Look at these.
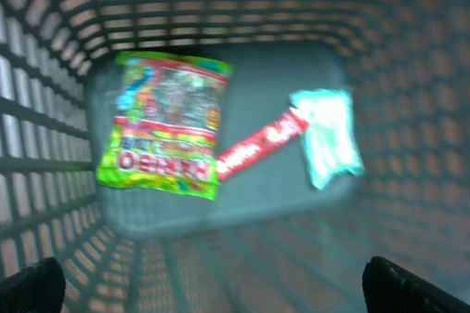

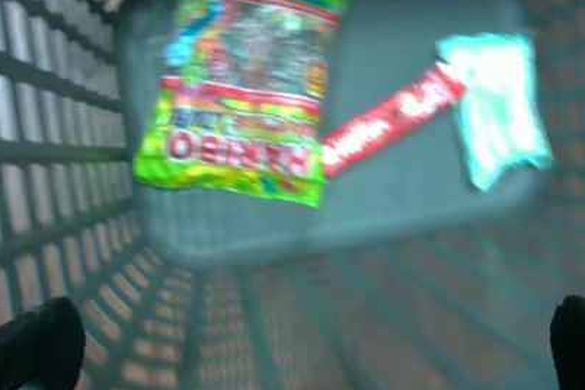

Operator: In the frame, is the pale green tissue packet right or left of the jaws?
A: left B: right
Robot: B
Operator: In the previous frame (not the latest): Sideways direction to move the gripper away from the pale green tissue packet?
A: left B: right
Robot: A
